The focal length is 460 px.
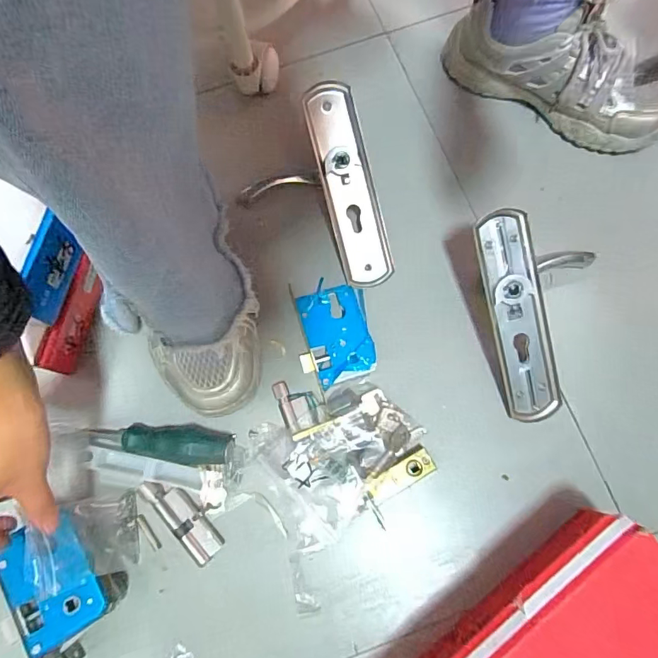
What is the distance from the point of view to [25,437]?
30.8cm

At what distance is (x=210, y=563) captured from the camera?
1.368 feet

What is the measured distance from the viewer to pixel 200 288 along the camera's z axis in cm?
29.3

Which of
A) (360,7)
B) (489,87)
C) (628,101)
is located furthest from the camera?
(360,7)

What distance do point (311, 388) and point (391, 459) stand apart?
0.322 ft

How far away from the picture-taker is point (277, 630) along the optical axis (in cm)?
40.1

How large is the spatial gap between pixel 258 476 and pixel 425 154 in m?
0.375

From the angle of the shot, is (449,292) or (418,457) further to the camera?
(449,292)

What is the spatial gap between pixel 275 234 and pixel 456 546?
0.348 metres

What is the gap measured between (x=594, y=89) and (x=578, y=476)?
37.3 centimetres

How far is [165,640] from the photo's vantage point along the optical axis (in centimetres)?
39.9

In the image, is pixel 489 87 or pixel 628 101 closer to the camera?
pixel 628 101

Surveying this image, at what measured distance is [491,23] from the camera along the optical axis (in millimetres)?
445

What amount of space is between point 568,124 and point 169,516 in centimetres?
55.7

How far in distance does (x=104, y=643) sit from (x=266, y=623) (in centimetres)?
13.9

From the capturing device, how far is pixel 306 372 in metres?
0.444

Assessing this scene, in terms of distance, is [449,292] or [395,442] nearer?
[395,442]

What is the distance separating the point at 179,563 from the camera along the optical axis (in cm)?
41.5

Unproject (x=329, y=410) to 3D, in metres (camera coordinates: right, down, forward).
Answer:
(0.001, 0.076, 0.431)

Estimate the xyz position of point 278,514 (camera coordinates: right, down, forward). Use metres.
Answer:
(-0.045, 0.168, 0.417)

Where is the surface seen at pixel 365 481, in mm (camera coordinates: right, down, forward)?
(31, 132, 399)

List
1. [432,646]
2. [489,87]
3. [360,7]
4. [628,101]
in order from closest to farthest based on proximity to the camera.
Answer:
[432,646], [628,101], [489,87], [360,7]

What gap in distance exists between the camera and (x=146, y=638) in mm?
399
